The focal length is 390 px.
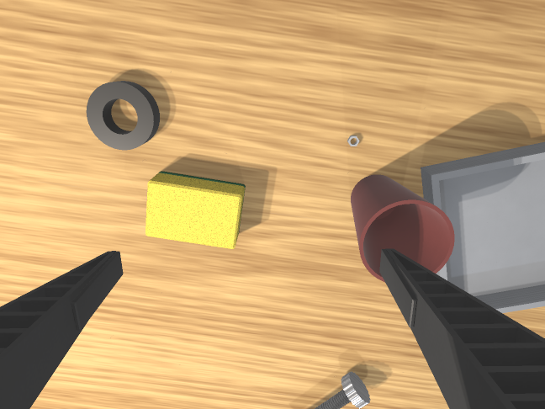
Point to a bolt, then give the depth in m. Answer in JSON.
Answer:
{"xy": [349, 394], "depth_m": 0.438}

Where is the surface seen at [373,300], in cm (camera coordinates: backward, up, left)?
(-43.3, -10.8, -11.3)

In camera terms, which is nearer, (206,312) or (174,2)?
(174,2)

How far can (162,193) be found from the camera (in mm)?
358

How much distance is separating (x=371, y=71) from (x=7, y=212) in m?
0.397

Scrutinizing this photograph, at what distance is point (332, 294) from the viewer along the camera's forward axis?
432 millimetres

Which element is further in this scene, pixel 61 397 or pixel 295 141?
pixel 61 397

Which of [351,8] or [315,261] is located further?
[315,261]

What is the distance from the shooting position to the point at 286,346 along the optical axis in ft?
1.504

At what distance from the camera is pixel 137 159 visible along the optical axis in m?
0.386

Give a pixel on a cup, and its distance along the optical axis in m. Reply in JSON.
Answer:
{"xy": [399, 225], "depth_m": 0.370}

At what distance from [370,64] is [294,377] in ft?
1.204

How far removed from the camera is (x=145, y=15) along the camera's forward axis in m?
0.341

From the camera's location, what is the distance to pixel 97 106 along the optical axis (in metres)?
0.350

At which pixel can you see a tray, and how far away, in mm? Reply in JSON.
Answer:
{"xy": [512, 223], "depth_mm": 394}

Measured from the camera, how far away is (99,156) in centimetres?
38.6

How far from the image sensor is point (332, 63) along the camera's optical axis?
1.148 feet

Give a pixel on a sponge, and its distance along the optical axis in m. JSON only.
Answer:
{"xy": [194, 209], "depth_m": 0.363}

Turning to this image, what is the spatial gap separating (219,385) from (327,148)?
0.322m

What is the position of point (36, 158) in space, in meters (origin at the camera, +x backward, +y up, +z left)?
(-0.389, 0.046, 0.236)

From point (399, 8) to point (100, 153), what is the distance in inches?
12.20

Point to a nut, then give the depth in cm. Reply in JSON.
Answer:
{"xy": [356, 143], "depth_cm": 36.9}
